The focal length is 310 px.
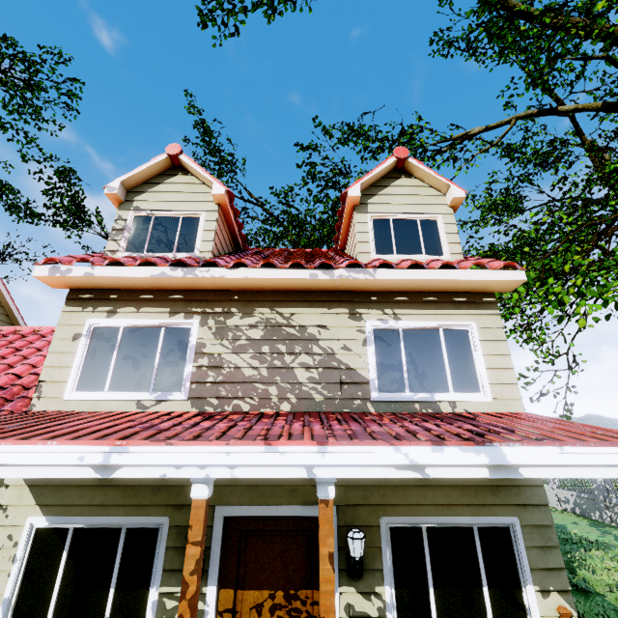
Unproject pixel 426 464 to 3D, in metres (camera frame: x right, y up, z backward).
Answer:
(1.12, -1.49, -2.95)

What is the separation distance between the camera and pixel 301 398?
200 inches

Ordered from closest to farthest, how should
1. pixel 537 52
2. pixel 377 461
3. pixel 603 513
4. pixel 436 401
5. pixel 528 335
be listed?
1. pixel 377 461
2. pixel 436 401
3. pixel 537 52
4. pixel 528 335
5. pixel 603 513

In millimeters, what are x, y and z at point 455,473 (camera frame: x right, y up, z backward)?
(1386, -1560, -2928)

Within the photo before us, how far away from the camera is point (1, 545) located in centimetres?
425

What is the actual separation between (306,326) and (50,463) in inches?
148

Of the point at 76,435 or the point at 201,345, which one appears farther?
the point at 201,345

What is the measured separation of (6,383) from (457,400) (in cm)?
920

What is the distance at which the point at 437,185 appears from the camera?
675cm

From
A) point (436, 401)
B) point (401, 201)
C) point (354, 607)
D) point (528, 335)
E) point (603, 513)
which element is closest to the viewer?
point (354, 607)

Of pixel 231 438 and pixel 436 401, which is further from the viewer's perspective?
pixel 436 401

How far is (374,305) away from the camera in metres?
5.74

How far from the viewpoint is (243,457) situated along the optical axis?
2.90 m

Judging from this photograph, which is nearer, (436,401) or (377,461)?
(377,461)

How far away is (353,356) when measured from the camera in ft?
17.6

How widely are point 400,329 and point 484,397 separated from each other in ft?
5.65

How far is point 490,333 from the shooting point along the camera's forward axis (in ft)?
18.2

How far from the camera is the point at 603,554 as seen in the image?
10266mm

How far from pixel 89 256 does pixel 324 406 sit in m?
5.49

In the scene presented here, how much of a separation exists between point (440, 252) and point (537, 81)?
10.4 meters

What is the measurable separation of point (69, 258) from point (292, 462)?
18.4 ft

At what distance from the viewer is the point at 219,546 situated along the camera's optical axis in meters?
4.27

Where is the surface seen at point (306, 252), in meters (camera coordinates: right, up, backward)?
(-0.07, 1.68, -9.20)
